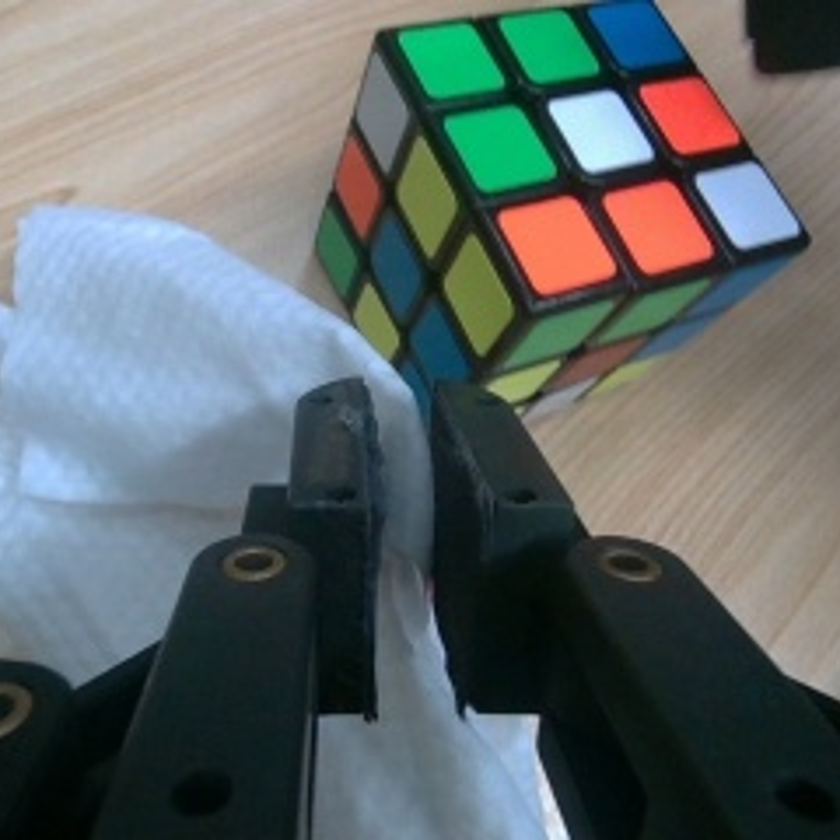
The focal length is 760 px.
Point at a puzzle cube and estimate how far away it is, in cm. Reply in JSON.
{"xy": [558, 218], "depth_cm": 10.9}
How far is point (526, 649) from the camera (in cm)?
7.5
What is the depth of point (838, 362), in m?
0.18
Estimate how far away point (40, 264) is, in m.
0.11
